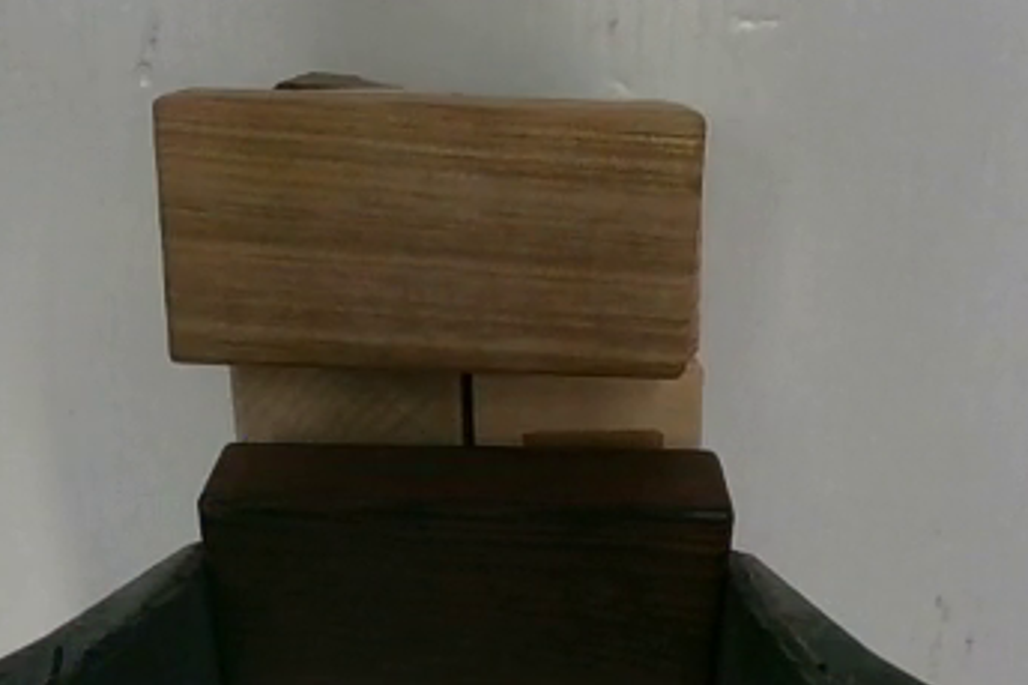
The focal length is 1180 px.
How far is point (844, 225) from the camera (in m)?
0.203
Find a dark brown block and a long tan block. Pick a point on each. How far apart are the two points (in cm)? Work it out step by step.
Dark brown block: at (503, 581), depth ≈ 13.1 cm
Long tan block: at (378, 225), depth ≈ 13.0 cm
Gap in the image plane ≈ 4.2 cm
Depth gap = 13.1 - 13.0 = 0.1 cm
Total distance = sqrt(gap in the image plane^2 + depth gap^2) = sqrt(4.2^2 + 0.1^2) = 4.2 cm
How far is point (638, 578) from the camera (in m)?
0.131
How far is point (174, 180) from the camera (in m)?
0.128
